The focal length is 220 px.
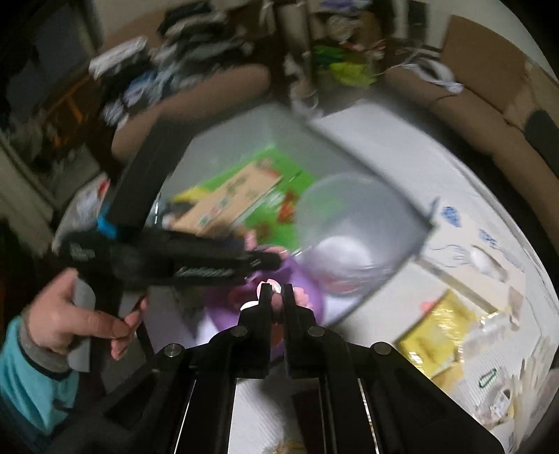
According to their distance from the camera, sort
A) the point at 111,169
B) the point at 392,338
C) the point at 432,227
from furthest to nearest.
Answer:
the point at 111,169 > the point at 392,338 > the point at 432,227

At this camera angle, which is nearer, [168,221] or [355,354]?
[355,354]

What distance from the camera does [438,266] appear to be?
224 mm

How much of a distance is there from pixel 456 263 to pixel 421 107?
2.657 feet

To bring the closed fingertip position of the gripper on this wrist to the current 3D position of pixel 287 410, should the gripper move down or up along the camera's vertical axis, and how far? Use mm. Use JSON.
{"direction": "down", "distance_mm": 168}

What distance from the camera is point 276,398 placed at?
0.642 feet

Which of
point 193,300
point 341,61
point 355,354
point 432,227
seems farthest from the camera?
point 341,61

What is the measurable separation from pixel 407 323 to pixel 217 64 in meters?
1.024

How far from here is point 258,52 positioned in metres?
0.684

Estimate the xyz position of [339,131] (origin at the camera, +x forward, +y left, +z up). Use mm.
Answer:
(416, -142, 220)

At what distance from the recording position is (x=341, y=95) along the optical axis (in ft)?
3.754

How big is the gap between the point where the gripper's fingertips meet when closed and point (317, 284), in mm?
121

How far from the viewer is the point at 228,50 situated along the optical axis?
65.4cm

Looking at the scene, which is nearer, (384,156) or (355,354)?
(355,354)

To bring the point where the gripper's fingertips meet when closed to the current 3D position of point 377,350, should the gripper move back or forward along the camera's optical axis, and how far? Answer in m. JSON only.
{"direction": "back", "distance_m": 0.064}

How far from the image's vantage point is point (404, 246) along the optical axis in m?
0.160

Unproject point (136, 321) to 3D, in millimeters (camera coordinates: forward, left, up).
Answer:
(126, 102, -66)

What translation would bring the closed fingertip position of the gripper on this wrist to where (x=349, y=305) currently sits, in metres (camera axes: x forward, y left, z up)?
(0.103, -0.087, -0.050)

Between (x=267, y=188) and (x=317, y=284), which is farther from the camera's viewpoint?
(x=267, y=188)

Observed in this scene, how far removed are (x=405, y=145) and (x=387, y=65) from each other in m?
0.798

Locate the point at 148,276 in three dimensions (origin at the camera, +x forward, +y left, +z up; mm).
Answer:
(95, 64, -22)

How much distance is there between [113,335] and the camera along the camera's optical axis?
0.369ft

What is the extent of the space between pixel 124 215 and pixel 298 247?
0.222m

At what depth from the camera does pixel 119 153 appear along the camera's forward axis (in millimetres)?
620

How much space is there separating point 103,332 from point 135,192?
0.348 feet

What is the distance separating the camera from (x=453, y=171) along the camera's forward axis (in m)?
0.315

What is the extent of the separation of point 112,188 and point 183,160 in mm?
649
